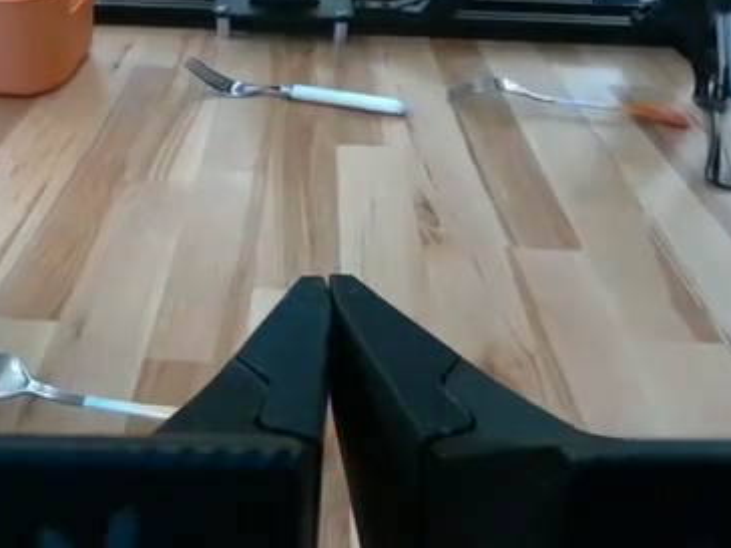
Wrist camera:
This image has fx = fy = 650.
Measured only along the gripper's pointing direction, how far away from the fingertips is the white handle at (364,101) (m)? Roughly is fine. 0.38 m
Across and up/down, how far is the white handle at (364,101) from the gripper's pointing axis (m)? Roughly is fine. right 0.06 m, then down 0.04 m
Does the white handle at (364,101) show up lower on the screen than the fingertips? no
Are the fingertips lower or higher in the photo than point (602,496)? higher
